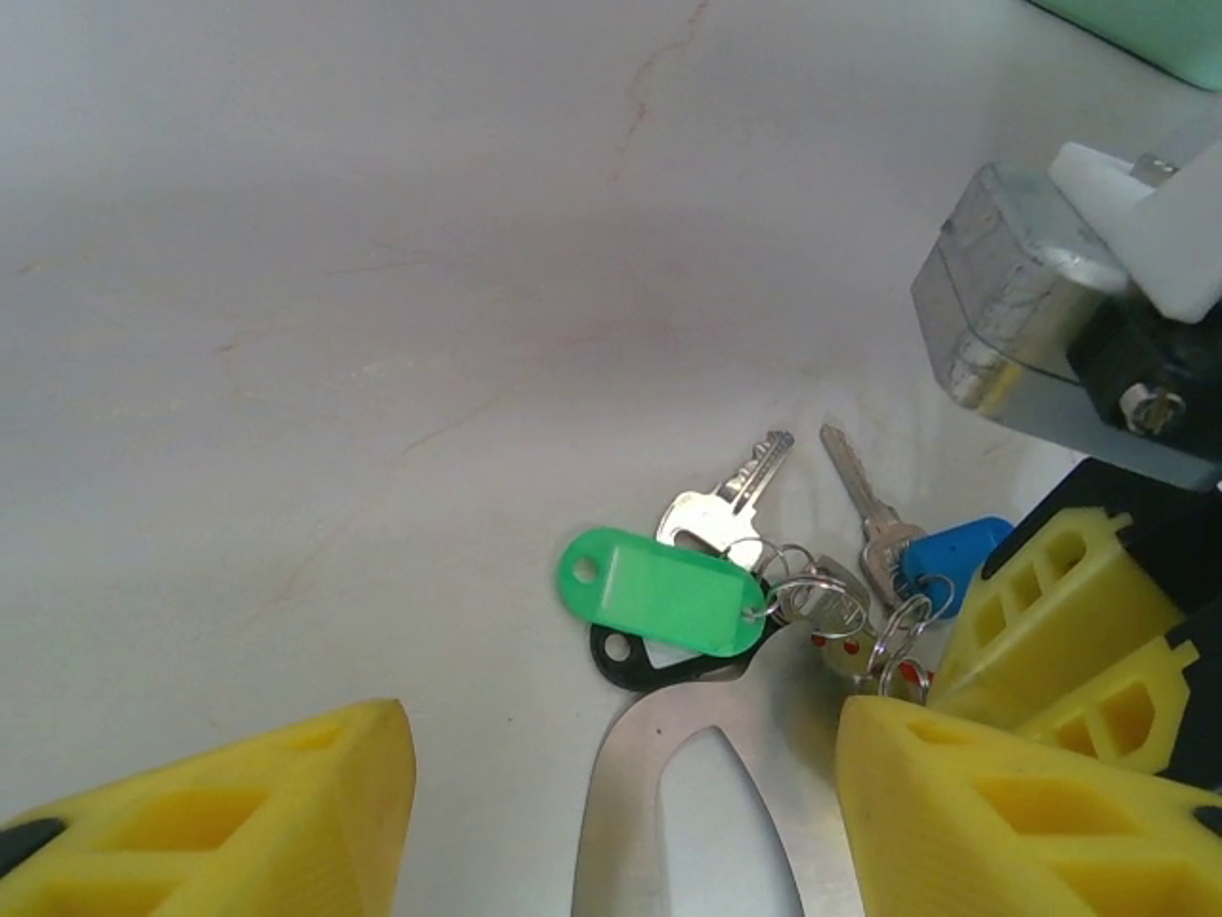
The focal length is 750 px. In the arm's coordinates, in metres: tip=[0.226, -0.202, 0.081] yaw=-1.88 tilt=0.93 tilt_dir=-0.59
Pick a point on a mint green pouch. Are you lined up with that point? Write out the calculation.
Mint green pouch: pixel (1173, 33)
Where the gripper would land if it went straight down: (508, 761)
Error right in the image: about 0.279 m
Error up in the image: about 0.303 m
Image right, in the arm's axes = (cos(yaw), sin(yaw)) = (cos(-1.88), sin(-1.88)) = (-0.304, -0.953)
Image up, in the arm's axes = (-sin(yaw), cos(yaw)) = (0.953, -0.304)
Move = error right * image right + error up * image up = 0.279 * (-0.304, -0.953) + 0.303 * (0.953, -0.304) = (0.204, -0.358) m
New position = tip + move = (0.226, -0.202) + (0.204, -0.358) = (0.430, -0.560) m
Distance to move = sqrt(0.204^2 + (-0.358)^2) = 0.412 m
Lined up (within 0.02 m)? 0.412 >= 0.02, so no
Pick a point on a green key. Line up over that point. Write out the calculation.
Green key: pixel (621, 581)
Where the gripper would land if it went straight down: (508, 761)
Error right in the image: about 0.023 m
Error up in the image: about 0.038 m
Image right, in the arm's axes = (cos(yaw), sin(yaw)) = (cos(-1.88), sin(-1.88)) = (-0.304, -0.953)
Image up, in the arm's axes = (-sin(yaw), cos(yaw)) = (0.953, -0.304)
Move = error right * image right + error up * image up = 0.023 * (-0.304, -0.953) + 0.038 * (0.953, -0.304) = (0.029, -0.033) m
New position = tip + move = (0.226, -0.202) + (0.029, -0.033) = (0.255, -0.235) m
Distance to move = sqrt(0.029^2 + (-0.033)^2) = 0.044 m
Lined up already (within 0.02 m)? 0.044 >= 0.02, so no
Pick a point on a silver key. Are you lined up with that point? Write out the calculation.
Silver key: pixel (715, 516)
Where the gripper would land if it went straight down: (508, 761)
Error right in the image: about 0.049 m
Error up in the image: about 0.057 m
Image right, in the arm's axes = (cos(yaw), sin(yaw)) = (cos(-1.88), sin(-1.88)) = (-0.304, -0.953)
Image up, in the arm's axes = (-sin(yaw), cos(yaw)) = (0.953, -0.304)
Move = error right * image right + error up * image up = 0.049 * (-0.304, -0.953) + 0.057 * (0.953, -0.304) = (0.039, -0.064) m
New position = tip + move = (0.226, -0.202) + (0.039, -0.064) = (0.265, -0.266) m
Distance to move = sqrt(0.039^2 + (-0.064)^2) = 0.075 m
Lined up (within 0.02 m)? 0.075 >= 0.02, so no
